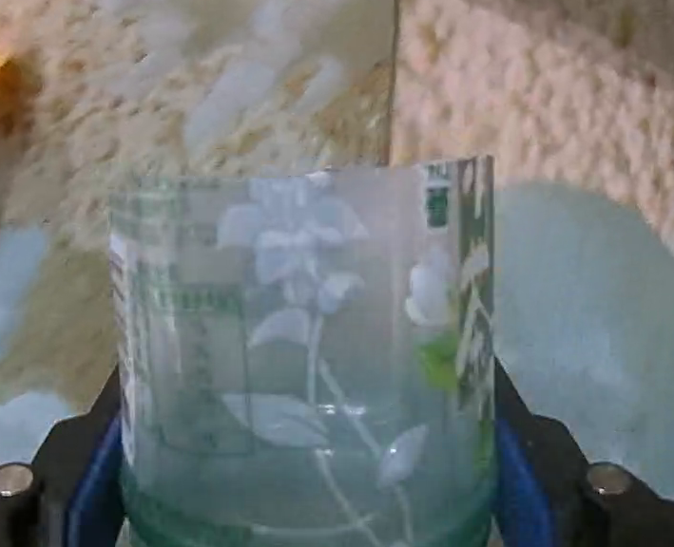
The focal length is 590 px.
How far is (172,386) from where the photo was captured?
7.5 cm

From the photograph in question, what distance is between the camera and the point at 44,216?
163 millimetres

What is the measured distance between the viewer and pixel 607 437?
138 millimetres

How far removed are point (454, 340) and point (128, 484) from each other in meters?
0.055

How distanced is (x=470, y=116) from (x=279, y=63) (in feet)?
0.165

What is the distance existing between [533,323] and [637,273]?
0.096 feet

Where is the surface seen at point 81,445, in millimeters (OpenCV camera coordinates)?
(-42, 29, 87)

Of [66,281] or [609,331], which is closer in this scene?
[609,331]

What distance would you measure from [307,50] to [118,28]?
58 mm

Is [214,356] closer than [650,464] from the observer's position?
Yes

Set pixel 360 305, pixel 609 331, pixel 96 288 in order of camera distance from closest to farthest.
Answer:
pixel 360 305
pixel 609 331
pixel 96 288

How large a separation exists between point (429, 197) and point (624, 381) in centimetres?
9.6

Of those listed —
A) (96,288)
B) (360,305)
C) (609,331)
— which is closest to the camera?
(360,305)

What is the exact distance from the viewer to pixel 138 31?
0.488ft

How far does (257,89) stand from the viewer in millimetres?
144

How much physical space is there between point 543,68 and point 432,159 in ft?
0.118

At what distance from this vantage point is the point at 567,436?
0.306 feet

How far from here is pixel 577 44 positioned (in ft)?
0.416

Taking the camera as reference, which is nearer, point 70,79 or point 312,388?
point 312,388

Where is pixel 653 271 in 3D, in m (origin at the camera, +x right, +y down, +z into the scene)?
(0.079, 0.001, 0.131)

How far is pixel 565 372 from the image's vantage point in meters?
0.139

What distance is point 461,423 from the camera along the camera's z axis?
0.272 ft

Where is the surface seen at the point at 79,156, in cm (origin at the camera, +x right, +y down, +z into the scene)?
(-7.6, -3.3, 15.7)
